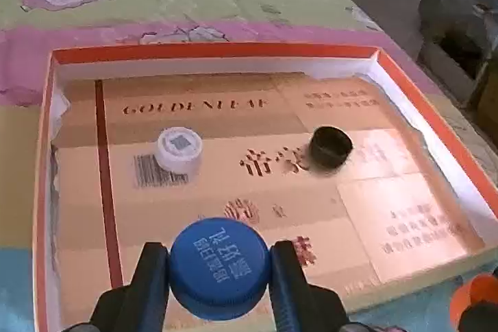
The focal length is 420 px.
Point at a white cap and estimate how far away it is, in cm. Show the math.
Pixel: (177, 153)
Opposite edges: (155, 146), (200, 154)
Apparent span = √((200 - 155)² + (154 - 146)²) = 46 px
Actual span ≈ 2.8 cm
Distance = focal length · actual span / apparent span = 420 · 2.8 / 46 = 25.6 cm
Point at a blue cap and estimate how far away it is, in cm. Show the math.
Pixel: (219, 265)
Opposite edges: (219, 217), (219, 319)
Apparent span = 319 - 217 = 102 px
Actual span ≈ 3.0 cm
Distance = focal length · actual span / apparent span = 420 · 3.0 / 102 = 12.4 cm
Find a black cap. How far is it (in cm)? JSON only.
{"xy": [329, 147], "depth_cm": 29.3}
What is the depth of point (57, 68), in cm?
31.1
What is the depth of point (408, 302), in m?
0.220
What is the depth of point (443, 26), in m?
1.474
